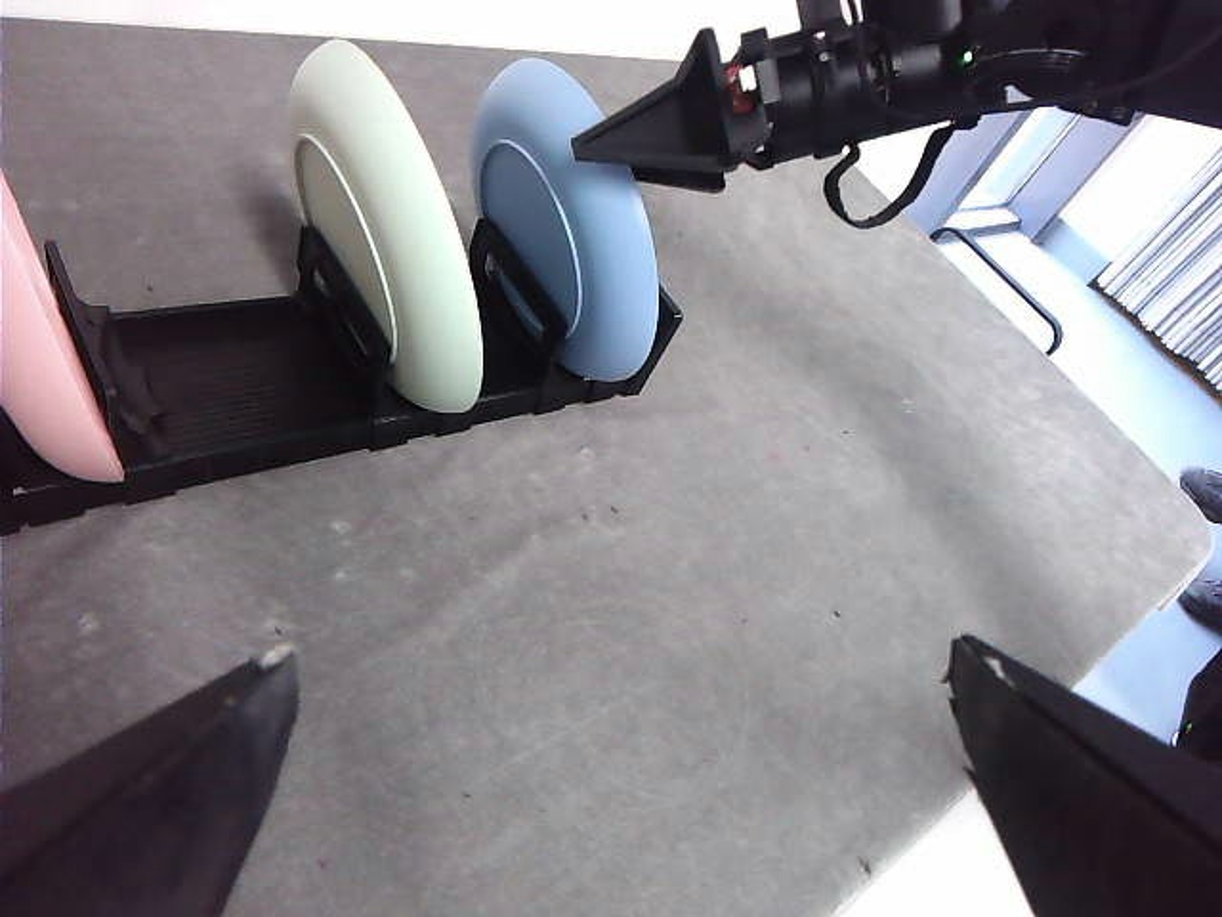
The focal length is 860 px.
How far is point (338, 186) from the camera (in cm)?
41.9
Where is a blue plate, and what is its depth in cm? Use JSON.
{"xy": [575, 218], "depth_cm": 46.4}
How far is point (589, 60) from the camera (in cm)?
96.6
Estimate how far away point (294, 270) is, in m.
0.581
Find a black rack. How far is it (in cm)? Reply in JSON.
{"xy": [218, 390], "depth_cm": 49.0}
